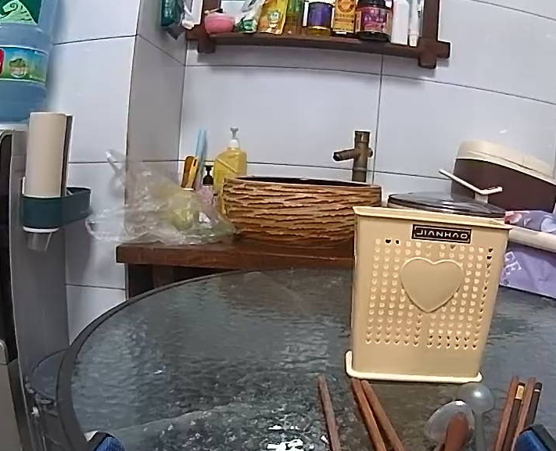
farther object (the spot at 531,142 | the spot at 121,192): the spot at 531,142
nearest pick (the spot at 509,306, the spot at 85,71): the spot at 509,306
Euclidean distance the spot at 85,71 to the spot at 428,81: 964 mm
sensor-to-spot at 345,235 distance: 1067 mm
